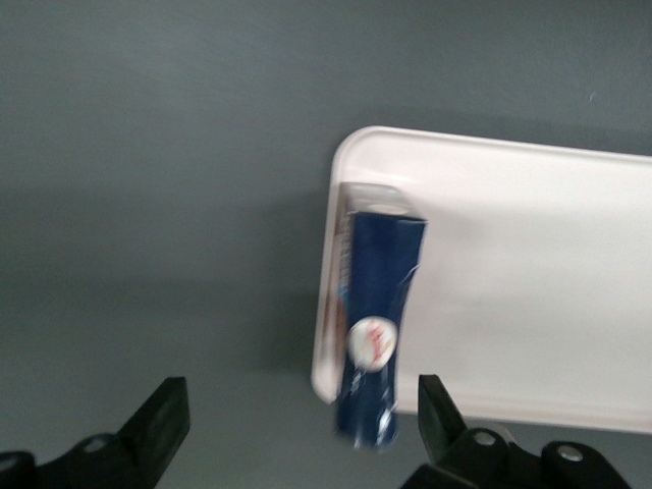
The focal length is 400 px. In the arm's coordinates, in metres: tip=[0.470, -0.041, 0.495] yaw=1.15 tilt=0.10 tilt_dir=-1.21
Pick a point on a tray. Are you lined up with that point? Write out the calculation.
Tray: at (528, 311)
Where the gripper would land: (326, 269)
Gap right in the picture ≈ 0.167 m
Gap up in the picture ≈ -0.040 m
Picture right, in the arm's axes = (cos(yaw), sin(yaw)) = (cos(1.15), sin(1.15)) = (0.408, 0.913)
Picture up, in the arm's axes = (-sin(yaw), cos(yaw)) = (-0.913, 0.408)
Move = gap right * picture right + gap up * picture up = 0.167 * (0.408, 0.913) + (-0.040) * (-0.913, 0.408) = (0.105, 0.136) m
New position = tip + move = (0.470, -0.041) + (0.105, 0.136) = (0.575, 0.095) m
Distance to move = sqrt(0.105^2 + 0.136^2) = 0.172 m
Lined up (within 0.02 m)? 0.172 >= 0.02, so no
